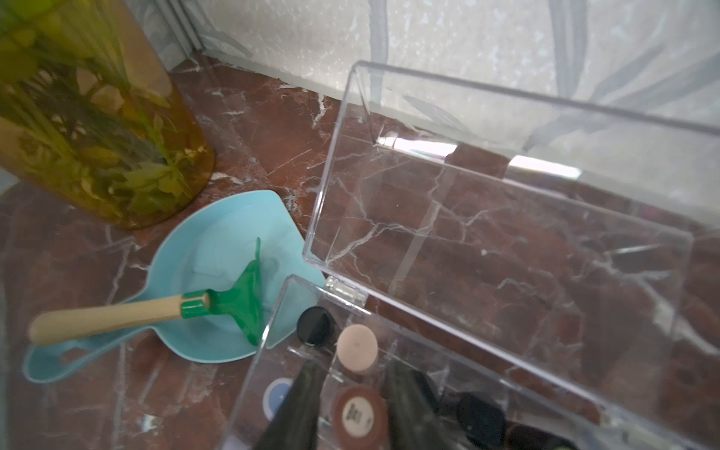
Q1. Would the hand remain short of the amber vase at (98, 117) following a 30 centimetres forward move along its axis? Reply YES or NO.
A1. NO.

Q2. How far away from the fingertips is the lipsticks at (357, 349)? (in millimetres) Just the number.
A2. 18

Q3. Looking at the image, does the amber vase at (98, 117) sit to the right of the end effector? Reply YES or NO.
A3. NO.

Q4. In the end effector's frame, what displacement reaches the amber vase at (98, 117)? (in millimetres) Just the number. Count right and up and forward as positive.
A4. [-215, 70, 165]

